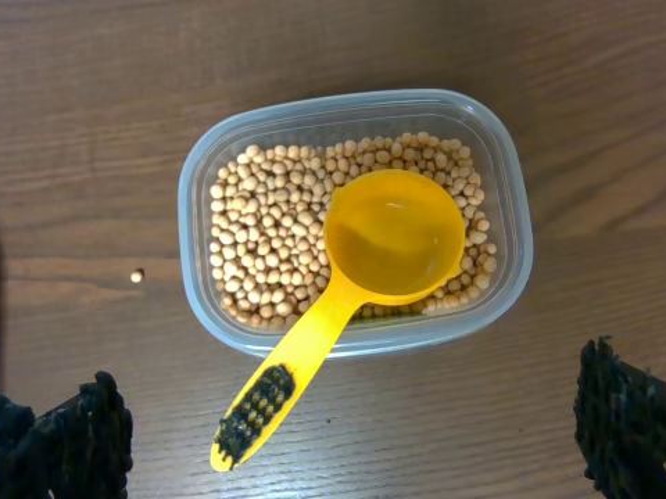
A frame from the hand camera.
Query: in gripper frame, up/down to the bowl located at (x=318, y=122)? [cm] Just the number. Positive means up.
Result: 3.5
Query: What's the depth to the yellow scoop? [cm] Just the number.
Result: 21.9
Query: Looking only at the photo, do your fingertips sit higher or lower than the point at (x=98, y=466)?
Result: higher
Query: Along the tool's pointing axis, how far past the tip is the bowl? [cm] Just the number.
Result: 15.6
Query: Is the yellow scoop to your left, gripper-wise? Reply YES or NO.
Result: NO
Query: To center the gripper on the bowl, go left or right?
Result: left
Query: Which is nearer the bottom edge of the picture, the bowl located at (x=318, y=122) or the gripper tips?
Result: the gripper tips
